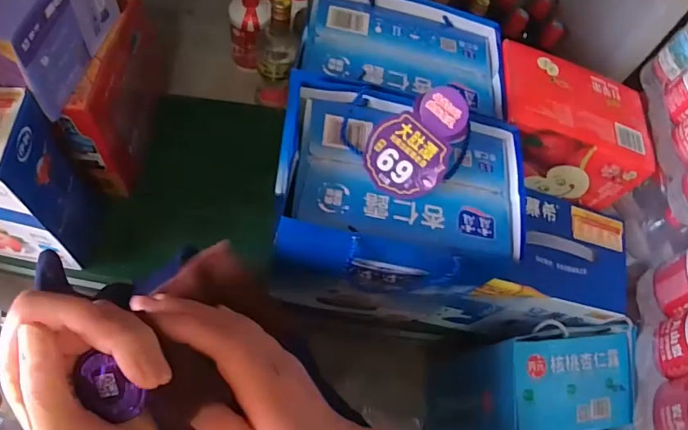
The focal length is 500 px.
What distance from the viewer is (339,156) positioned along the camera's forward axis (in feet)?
1.538

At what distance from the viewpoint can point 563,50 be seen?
0.771m

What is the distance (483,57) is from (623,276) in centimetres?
33.4

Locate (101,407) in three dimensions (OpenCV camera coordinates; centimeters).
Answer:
(-11.5, 9.5, 21.1)

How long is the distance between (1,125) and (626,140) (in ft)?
2.231

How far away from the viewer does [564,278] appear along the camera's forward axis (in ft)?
1.884

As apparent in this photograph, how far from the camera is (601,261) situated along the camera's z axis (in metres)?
0.594

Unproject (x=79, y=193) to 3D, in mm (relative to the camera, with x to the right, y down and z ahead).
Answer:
(-357, -32, 615)

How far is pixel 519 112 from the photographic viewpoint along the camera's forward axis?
49.8 cm

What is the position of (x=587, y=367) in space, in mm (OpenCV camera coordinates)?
(343, 199, 611)

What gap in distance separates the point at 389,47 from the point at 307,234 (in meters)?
0.236

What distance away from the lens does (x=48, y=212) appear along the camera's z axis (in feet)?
1.695

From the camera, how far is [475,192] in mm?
481

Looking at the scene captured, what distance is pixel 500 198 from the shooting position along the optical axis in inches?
19.31

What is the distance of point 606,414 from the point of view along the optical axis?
1.943 feet
